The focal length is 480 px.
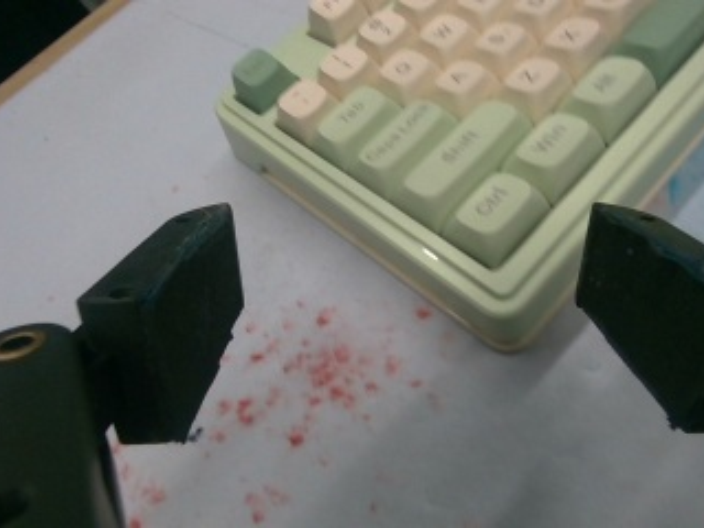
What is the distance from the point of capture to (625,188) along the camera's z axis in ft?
0.373

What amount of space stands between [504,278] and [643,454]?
4.9 centimetres

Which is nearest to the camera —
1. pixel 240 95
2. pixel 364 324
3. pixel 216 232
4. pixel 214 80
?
pixel 216 232

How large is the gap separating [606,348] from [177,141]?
20.5 cm

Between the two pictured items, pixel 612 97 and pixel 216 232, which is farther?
pixel 612 97

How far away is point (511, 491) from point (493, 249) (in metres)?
0.057

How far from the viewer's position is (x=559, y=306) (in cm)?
12.1

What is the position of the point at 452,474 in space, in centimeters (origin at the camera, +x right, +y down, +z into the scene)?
(2.5, 5.1, 11.3)

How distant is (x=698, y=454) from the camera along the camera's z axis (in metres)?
0.096

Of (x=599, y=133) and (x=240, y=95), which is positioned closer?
(x=599, y=133)

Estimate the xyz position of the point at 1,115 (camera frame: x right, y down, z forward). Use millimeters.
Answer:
(-226, -96, 323)

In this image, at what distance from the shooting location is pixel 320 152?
151mm

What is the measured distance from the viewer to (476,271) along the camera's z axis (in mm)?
114

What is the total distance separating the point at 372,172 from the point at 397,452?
0.248 feet

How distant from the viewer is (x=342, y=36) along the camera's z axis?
0.569ft

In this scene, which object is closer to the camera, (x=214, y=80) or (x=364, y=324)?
(x=364, y=324)

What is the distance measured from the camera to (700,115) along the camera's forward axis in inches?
4.80

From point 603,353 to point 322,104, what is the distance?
110mm

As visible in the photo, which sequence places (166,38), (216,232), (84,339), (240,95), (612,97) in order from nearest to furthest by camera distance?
(84,339)
(216,232)
(612,97)
(240,95)
(166,38)

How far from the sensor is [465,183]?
0.122 metres

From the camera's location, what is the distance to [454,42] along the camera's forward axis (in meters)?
0.149

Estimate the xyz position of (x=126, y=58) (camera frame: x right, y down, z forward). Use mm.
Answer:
(-138, -127, 303)

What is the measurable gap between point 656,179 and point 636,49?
1.41 inches
